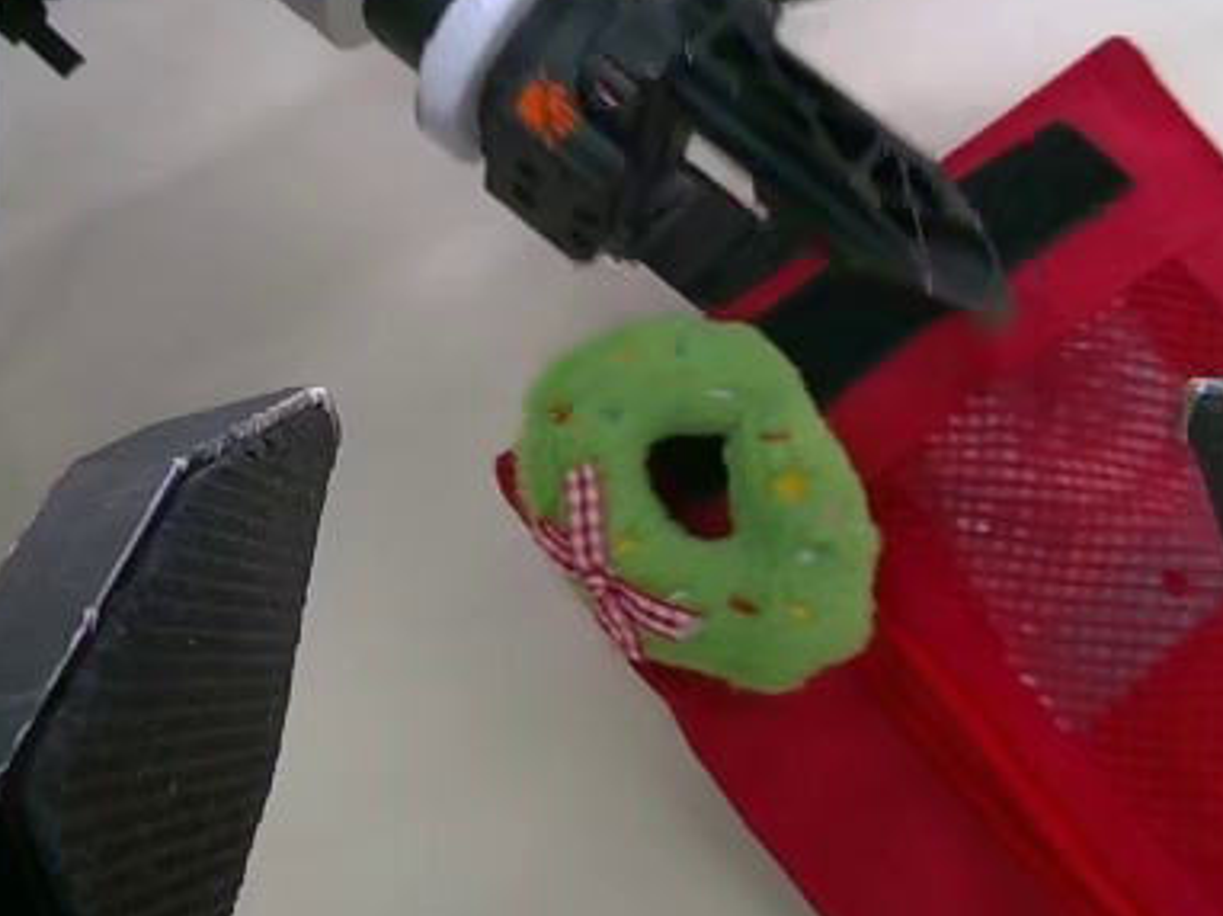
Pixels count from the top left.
camera to the fuzzy green charm at (763, 610) distance pls
Use a full sentence.

The fuzzy green charm at (763, 610) appears at a camera distance of 0.247 meters.

How much is the width of the fuzzy green charm at (763, 610)? Use a full sentence.

The width across the fuzzy green charm at (763, 610) works out to 0.059 meters.

